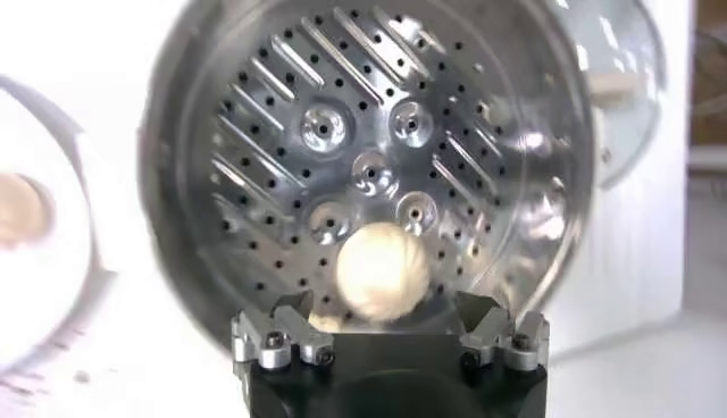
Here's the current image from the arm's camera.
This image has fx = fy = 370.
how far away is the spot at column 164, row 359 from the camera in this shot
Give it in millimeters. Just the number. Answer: 442
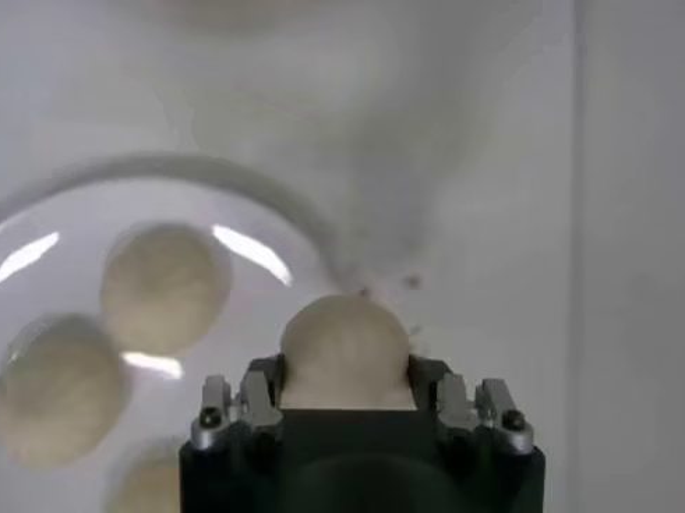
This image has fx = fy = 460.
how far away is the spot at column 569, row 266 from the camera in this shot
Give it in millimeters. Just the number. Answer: 412
